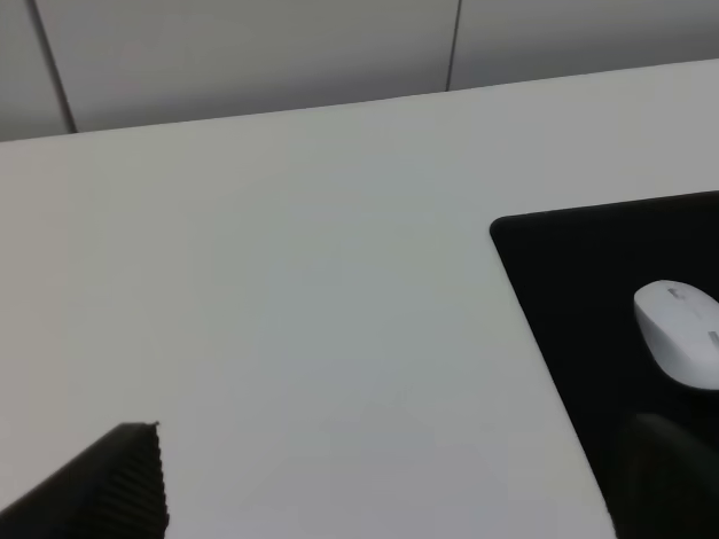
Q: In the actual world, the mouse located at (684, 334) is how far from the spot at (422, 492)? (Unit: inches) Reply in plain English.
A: The straight-line distance between the mouse located at (684, 334) and the spot at (422, 492) is 7.8 inches.
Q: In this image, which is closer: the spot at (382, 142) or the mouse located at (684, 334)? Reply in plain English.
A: Of the spot at (382, 142) and the mouse located at (684, 334), the shallower in depth is the mouse located at (684, 334).
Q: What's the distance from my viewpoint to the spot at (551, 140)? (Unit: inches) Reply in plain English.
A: Looking through the camera, the spot at (551, 140) is about 26.3 inches away.
